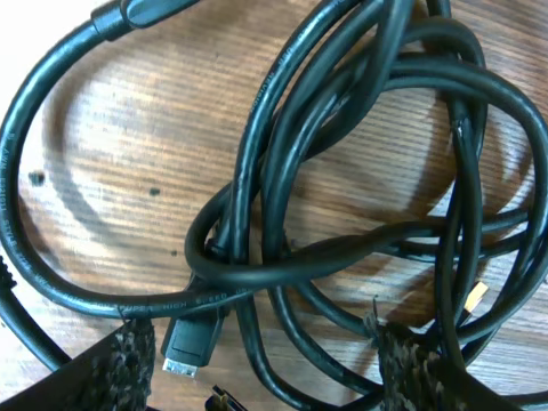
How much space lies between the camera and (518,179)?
0.453 feet

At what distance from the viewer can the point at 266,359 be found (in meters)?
0.131

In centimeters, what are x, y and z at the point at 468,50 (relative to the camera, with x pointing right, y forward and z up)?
(5.6, 10.5, 4.4)

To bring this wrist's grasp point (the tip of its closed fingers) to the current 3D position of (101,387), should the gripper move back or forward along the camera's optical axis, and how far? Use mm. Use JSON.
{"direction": "back", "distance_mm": 29}

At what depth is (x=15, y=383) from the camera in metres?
0.129

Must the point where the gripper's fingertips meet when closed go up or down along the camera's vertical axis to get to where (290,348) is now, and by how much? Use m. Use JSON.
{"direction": "down", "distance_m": 0.022}

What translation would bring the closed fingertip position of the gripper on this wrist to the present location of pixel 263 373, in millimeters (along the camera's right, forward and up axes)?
(-3, 35, -26)

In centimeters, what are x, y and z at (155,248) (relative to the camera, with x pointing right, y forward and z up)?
(-3.9, 12.2, -1.4)

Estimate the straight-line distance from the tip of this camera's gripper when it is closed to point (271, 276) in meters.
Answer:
0.015

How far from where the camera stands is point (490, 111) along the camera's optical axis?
127 millimetres

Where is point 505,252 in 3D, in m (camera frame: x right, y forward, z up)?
(0.087, 0.138, -0.018)

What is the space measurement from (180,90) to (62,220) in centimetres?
5.4

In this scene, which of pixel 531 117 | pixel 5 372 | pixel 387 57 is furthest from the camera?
pixel 5 372

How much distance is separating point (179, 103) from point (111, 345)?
0.068 meters

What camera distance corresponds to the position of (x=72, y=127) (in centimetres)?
10.5

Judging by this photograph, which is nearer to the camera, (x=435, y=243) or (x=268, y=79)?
(x=268, y=79)

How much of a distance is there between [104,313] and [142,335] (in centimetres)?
2.8

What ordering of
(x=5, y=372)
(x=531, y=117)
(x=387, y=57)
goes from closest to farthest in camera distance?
(x=387, y=57) < (x=531, y=117) < (x=5, y=372)

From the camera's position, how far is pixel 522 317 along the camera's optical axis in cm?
16.2

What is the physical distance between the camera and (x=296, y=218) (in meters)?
0.127

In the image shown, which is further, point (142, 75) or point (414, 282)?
point (414, 282)

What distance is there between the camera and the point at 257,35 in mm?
106

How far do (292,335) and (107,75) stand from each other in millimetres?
101

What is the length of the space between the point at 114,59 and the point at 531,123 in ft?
0.393

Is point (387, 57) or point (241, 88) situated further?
point (241, 88)

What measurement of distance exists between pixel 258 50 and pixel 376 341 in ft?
0.364

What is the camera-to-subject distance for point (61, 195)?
0.111 m
